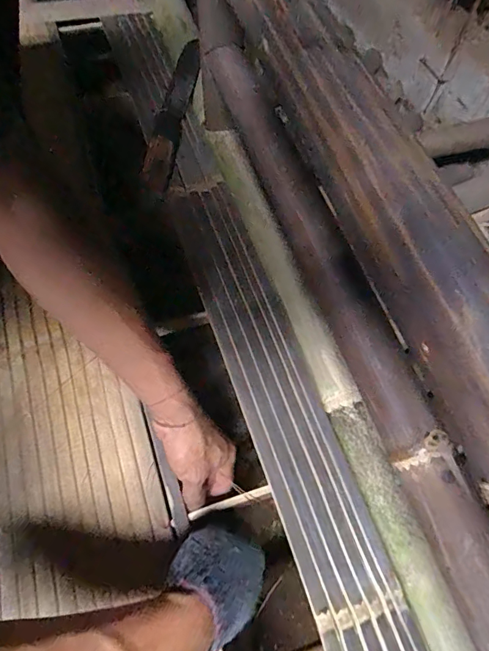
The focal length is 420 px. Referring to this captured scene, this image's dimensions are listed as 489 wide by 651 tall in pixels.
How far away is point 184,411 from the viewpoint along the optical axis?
0.388 m

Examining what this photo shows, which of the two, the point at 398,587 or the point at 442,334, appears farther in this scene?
the point at 398,587

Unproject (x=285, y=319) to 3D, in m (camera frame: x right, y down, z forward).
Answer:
(0.049, -0.007, 0.501)

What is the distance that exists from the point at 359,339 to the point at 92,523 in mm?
313

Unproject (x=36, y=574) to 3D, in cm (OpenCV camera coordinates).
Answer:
(-19.4, 23.2, 39.5)

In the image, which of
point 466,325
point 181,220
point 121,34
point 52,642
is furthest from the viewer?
point 121,34

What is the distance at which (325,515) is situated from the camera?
421 mm

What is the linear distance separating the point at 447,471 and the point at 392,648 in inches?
7.47

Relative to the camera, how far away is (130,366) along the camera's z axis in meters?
0.373

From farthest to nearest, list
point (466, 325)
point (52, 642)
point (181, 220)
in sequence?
point (181, 220) > point (52, 642) > point (466, 325)

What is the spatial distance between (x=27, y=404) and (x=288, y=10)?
445mm

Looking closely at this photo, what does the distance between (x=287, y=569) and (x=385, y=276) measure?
62.2 cm

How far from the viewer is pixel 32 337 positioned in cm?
48.7

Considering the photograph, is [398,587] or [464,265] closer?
[464,265]

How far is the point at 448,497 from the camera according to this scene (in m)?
0.312

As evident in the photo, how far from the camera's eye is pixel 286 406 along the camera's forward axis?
0.463 meters

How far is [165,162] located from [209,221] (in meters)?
0.119

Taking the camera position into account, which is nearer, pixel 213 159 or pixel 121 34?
pixel 213 159

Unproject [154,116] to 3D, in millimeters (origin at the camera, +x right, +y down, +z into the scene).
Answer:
(-141, -328, 650)

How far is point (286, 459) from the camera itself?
0.442 m

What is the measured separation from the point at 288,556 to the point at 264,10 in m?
0.731

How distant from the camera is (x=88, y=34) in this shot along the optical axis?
73.4 cm

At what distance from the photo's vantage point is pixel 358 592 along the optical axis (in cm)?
39.7
